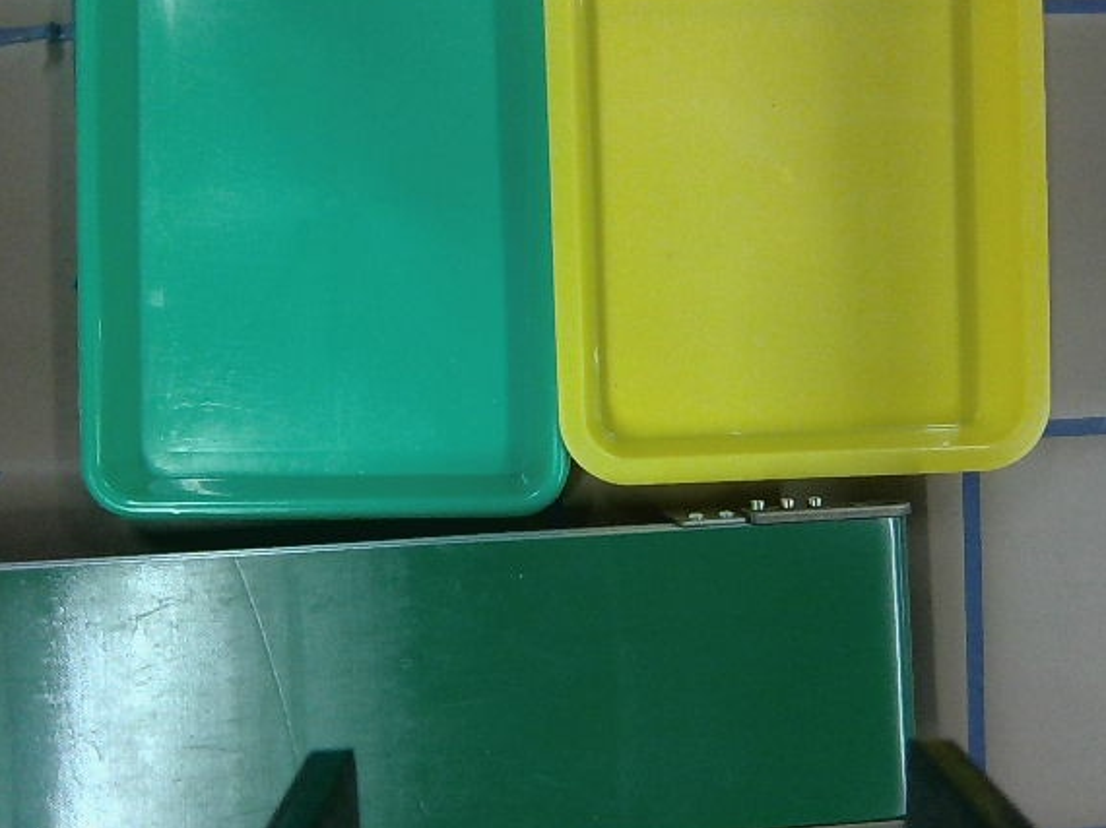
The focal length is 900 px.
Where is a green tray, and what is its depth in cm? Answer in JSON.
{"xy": [319, 332], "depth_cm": 49.2}
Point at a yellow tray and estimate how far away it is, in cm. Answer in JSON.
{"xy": [798, 159], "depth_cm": 50.3}
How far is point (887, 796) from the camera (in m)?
0.446
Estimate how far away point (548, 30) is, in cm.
46.8
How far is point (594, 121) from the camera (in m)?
0.494
